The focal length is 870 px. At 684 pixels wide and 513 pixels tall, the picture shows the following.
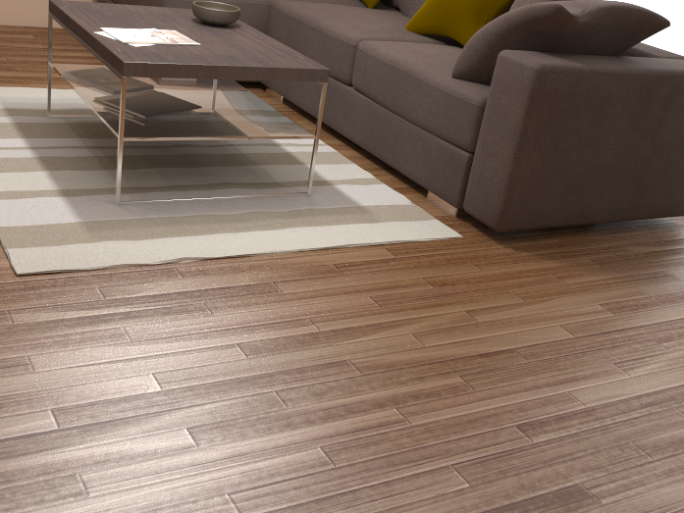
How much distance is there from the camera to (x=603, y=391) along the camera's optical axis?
8.67ft

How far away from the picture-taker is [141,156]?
388cm

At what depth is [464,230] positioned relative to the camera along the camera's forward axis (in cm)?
370

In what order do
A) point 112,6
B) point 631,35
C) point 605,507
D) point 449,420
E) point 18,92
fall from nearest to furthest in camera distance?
point 605,507 < point 449,420 < point 631,35 < point 112,6 < point 18,92

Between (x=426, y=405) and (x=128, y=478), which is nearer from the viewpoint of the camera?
(x=128, y=478)

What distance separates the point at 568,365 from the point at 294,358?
0.89 metres

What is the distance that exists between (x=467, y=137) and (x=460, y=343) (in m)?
1.20

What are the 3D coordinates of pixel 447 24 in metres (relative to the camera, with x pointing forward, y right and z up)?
(4.55, 0.55, 1.21)

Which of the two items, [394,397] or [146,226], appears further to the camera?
[146,226]

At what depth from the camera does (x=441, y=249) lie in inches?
137

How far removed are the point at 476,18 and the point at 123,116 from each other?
6.71 ft

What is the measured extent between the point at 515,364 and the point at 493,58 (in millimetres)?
1532

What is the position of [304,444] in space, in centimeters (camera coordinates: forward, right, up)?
(217, -9, -47)

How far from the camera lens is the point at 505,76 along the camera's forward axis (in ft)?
11.3

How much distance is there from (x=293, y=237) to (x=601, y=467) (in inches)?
58.8

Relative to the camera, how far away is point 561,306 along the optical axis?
124 inches

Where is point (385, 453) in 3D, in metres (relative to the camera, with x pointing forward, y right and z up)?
(2.19, 0.11, -0.50)

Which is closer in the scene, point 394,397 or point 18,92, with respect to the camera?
point 394,397

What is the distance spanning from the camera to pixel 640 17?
365 centimetres

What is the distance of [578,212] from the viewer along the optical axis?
3.77 m

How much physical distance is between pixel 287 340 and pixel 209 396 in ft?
1.30

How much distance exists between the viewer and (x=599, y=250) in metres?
3.75

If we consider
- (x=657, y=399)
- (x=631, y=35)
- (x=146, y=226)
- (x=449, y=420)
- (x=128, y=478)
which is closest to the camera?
(x=128, y=478)
